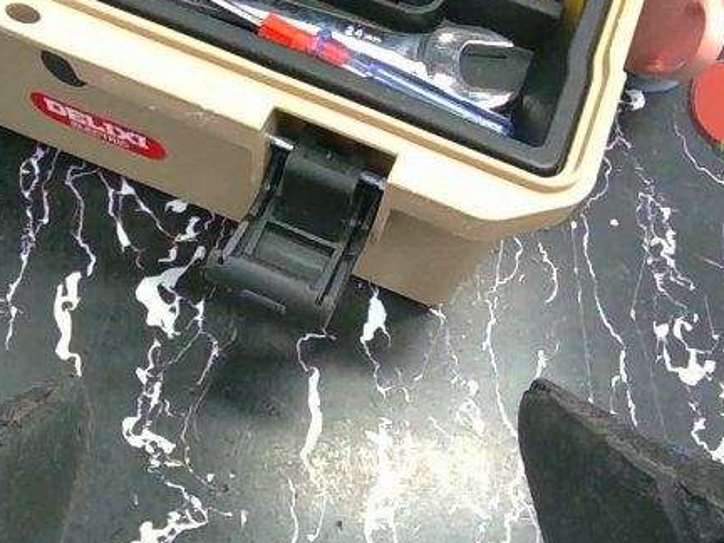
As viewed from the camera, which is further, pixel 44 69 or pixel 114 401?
pixel 114 401

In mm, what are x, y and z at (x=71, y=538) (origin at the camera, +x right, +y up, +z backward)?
(-151, -138, -359)

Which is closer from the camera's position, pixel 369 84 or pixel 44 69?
pixel 369 84

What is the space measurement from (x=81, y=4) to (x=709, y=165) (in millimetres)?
407

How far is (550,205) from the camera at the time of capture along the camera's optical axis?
0.874 ft

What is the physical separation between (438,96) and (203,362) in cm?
19.5

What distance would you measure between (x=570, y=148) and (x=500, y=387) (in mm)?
180

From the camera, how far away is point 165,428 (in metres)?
0.387

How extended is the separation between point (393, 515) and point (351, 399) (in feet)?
0.218

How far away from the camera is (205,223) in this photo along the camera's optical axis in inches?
17.18

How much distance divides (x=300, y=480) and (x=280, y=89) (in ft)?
0.696

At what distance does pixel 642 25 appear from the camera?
1.532 feet

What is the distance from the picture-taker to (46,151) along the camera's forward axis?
44.0 cm

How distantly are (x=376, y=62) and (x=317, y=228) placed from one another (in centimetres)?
8.1

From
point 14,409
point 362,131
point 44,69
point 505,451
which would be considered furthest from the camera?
point 505,451

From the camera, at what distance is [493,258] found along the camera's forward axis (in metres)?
0.451

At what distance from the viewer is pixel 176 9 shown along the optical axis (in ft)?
0.929

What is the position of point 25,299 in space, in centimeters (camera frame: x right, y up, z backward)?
(-19.3, -1.6, -40.4)

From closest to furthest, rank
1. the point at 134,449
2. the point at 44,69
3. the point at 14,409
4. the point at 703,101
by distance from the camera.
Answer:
the point at 14,409
the point at 44,69
the point at 134,449
the point at 703,101

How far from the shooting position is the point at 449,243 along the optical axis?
13.49 inches

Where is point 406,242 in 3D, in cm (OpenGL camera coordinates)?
(2.1, 1.4, -35.3)

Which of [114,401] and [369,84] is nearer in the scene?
[369,84]

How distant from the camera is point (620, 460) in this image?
104 mm
